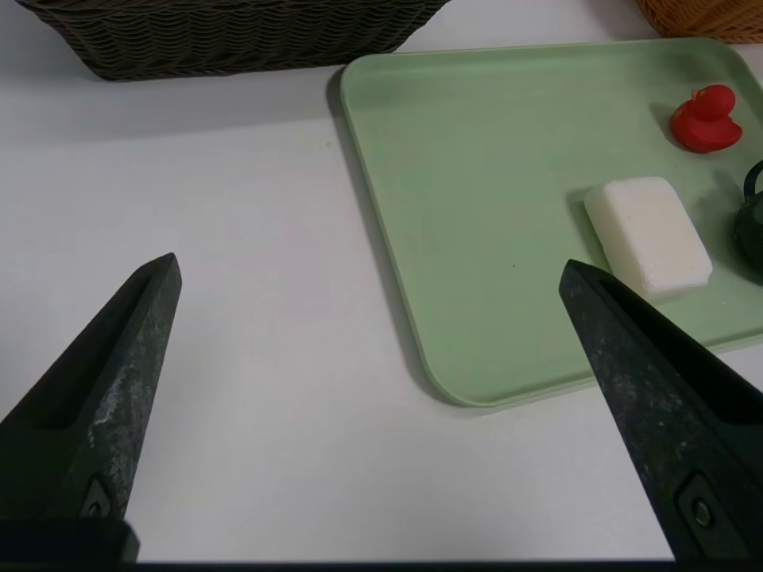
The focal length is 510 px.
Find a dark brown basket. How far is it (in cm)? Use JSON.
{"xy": [218, 32], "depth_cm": 31.6}
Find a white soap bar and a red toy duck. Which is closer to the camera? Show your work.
White soap bar: pixel (648, 234), depth ≈ 34.0 cm
Red toy duck: pixel (705, 119), depth ≈ 39.7 cm
Depths: 34.0 < 39.7
Closer to the camera: white soap bar
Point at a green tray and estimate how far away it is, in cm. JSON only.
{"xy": [481, 199], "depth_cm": 36.2}
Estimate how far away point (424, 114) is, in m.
0.384
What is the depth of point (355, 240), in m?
0.335
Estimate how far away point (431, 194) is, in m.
0.357
